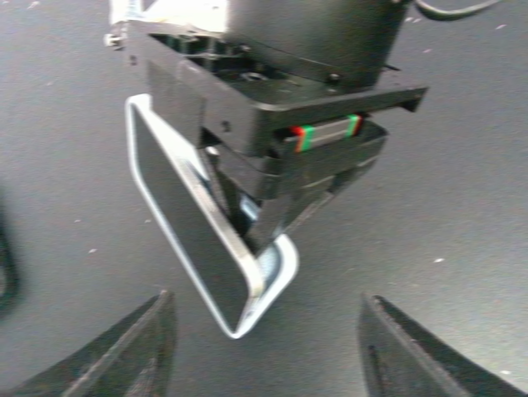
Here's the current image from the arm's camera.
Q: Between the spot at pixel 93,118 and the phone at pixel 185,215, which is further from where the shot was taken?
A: The spot at pixel 93,118, by depth.
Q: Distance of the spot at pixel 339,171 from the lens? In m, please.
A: Looks like 0.100 meters.
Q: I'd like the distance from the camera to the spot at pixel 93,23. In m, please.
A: That's 0.364 meters.
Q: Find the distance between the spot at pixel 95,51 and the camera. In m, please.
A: Around 0.342 meters.
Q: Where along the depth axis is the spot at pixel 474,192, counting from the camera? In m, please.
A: 0.200 meters or so.
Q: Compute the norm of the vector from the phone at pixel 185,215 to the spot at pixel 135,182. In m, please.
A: The distance is about 0.101 meters.
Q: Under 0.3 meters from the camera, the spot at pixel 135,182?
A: yes
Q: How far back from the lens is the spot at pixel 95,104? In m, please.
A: Close to 0.307 meters.
